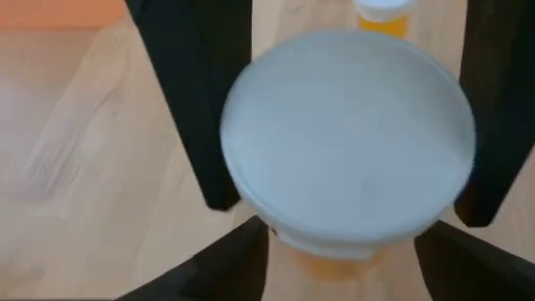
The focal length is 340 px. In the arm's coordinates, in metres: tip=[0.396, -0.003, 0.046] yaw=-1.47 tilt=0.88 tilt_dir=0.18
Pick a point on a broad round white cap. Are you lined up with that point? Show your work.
Broad round white cap: pixel (348, 132)
Where the gripper would land if lowered vertically: (344, 231)
Gap right in the image ≈ 0.002 m
Gap up in the image ≈ -0.003 m
Image right, in the arm's axes = (cos(yaw), sin(yaw)) = (cos(-1.47), sin(-1.47)) = (0.101, -0.995)
Image up, in the arm's axes = (-sin(yaw), cos(yaw)) = (0.995, 0.101)
Move = gap right × image right + gap up × image up = 0.002 × (0.101, -0.995) + (-0.003) × (0.995, 0.101) = (-0.003, -0.002) m
New position = tip + move = (0.396, -0.003) + (-0.003, -0.002) = (0.393, -0.005) m
Distance to move = √((-0.003)² + (-0.002)²) = 0.004 m
Lined up (within 0.02 m)? 0.004 < 0.02, so yes
